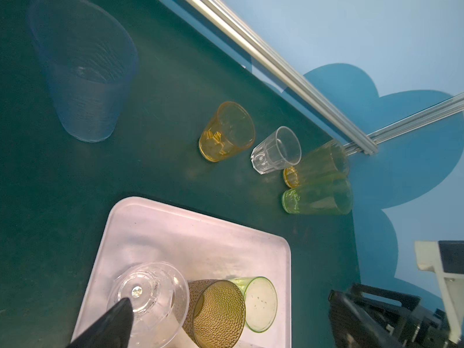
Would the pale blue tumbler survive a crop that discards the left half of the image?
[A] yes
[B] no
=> B
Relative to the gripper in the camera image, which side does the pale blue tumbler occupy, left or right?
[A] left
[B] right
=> A
